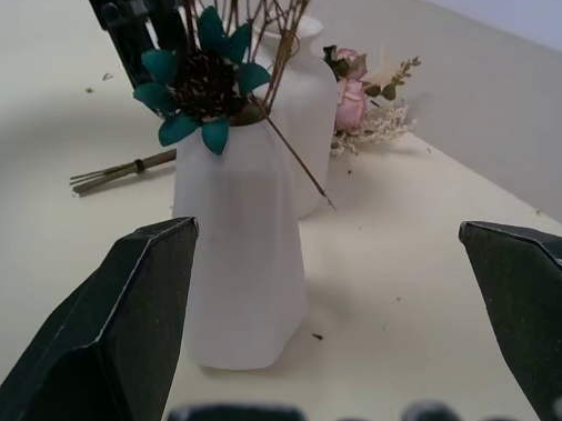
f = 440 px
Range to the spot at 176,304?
around 0.090 m

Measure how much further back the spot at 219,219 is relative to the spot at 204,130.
around 0.034 m

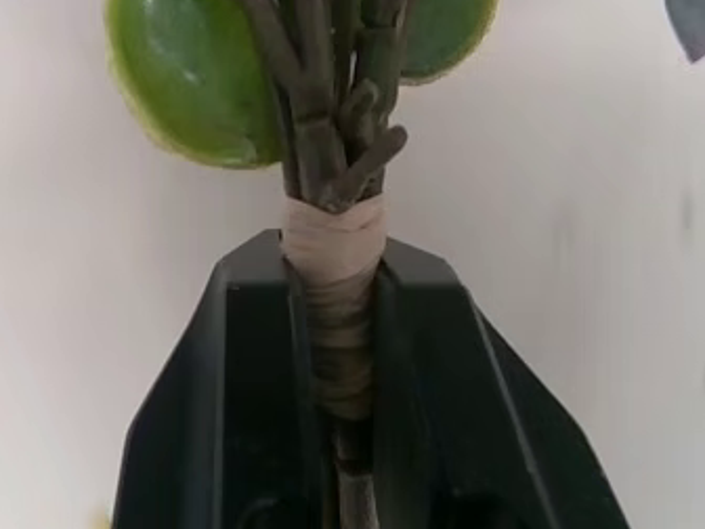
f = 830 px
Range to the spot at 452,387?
around 0.073 m

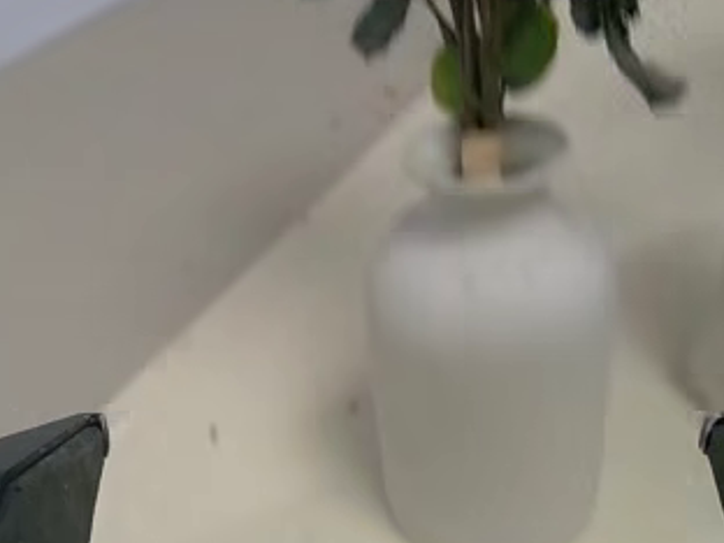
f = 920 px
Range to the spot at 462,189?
around 0.248 m

